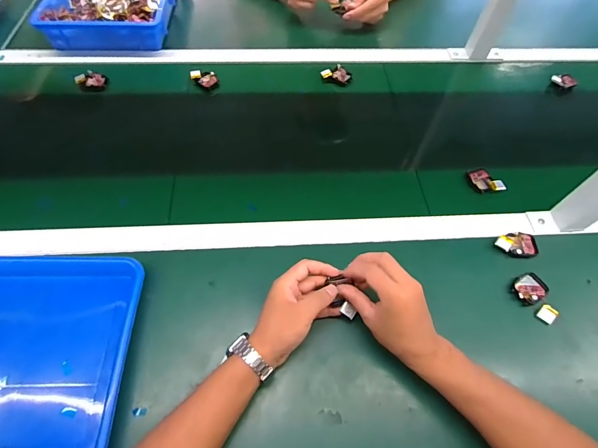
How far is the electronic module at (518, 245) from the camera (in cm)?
53.0
